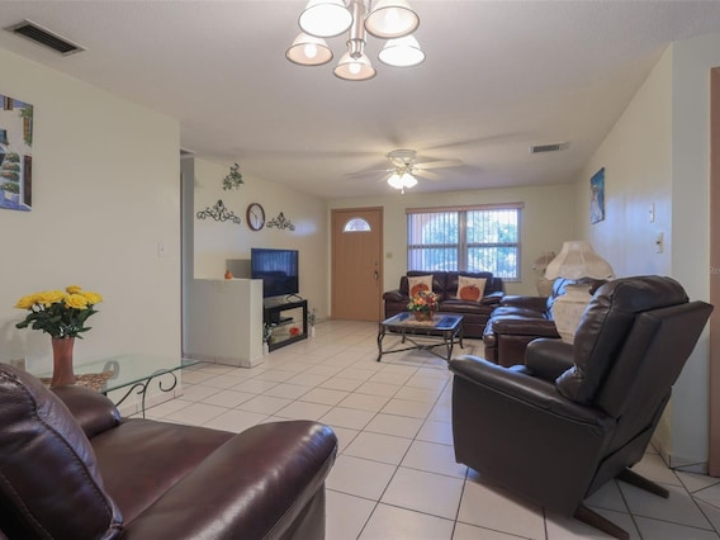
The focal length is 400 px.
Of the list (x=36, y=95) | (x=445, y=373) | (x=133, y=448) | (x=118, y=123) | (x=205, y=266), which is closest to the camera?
(x=133, y=448)

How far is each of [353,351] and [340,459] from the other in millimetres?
2535

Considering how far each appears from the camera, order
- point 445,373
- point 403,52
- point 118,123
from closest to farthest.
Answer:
point 403,52
point 118,123
point 445,373

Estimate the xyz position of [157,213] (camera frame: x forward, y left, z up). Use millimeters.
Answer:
(3056, 1589, 442)

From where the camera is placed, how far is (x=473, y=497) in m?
1.86

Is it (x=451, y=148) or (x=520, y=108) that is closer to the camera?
(x=520, y=108)

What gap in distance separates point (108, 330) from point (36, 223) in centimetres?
82

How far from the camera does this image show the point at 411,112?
311 centimetres

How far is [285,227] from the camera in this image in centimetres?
608

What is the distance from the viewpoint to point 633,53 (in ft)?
7.49

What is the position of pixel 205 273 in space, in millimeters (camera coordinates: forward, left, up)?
(4532, 1788, -37)

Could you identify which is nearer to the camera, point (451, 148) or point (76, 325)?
point (76, 325)

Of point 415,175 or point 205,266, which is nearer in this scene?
point 205,266

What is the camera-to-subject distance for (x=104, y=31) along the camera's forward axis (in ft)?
6.46

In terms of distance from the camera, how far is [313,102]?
2.89 metres

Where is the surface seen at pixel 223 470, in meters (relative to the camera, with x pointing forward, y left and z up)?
(0.92, 0.32, -0.47)

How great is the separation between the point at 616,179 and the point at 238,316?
3695mm

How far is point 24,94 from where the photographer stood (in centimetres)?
220

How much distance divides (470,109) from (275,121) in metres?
1.57

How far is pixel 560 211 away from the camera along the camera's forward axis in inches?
243

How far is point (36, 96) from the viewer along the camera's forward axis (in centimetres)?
226

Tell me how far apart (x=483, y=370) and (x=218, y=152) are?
142 inches

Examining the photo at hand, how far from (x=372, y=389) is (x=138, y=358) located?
5.87 feet
